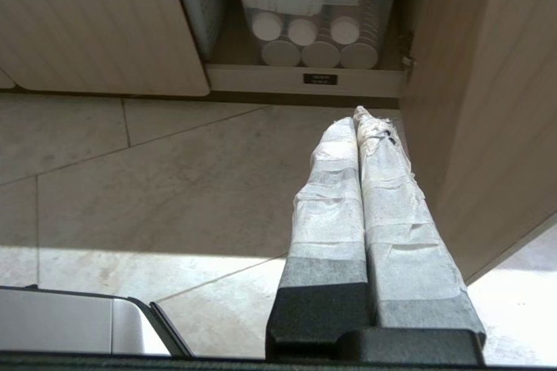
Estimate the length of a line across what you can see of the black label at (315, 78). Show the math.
Real size ≈ 6.9 cm
Edges: (303, 78), (337, 80)
Size in pixels = sqrt((337 - 303)^2 + (80 - 78)^2) = 34 px
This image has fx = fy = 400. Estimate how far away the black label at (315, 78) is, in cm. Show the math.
Depth = focal length * real size / size in pixels = 400 * 6.9 / 34 = 81.2 cm
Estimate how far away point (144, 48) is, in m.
0.738
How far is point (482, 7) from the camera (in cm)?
44.0
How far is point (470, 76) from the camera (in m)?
0.483
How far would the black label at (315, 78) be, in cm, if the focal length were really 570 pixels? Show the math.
Depth = focal length * real size / size in pixels = 570 * 6.9 / 34 = 115.7 cm
